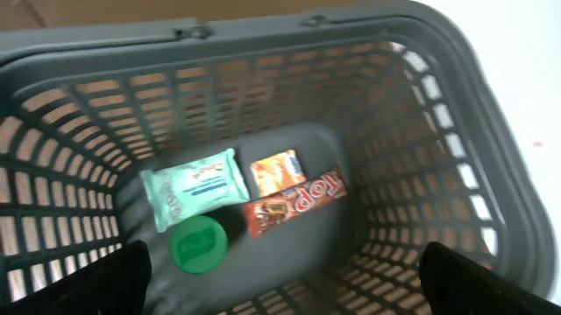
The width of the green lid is 63 millimeters.
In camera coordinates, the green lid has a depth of 328 millimeters.
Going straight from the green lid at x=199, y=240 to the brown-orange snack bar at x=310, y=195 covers 189 millimeters.
